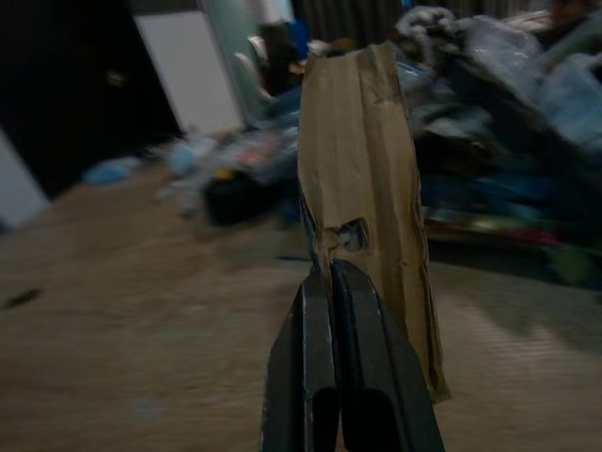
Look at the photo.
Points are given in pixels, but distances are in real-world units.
The segment joining point (212, 165) and point (513, 238) has a length of 323 millimetres.
Point (366, 349) is at a depth of 73 millimetres.
The photo places the brown torn cardboard strip seen at (362, 180) at a depth of 136 millimetres.
The estimated depth of point (385, 59) from the camera is 153 millimetres.
Of point (404, 260) and point (568, 47), the camera is closer to point (404, 260).
How much farther point (212, 165) is than point (444, 123) from the camera: 184 millimetres.
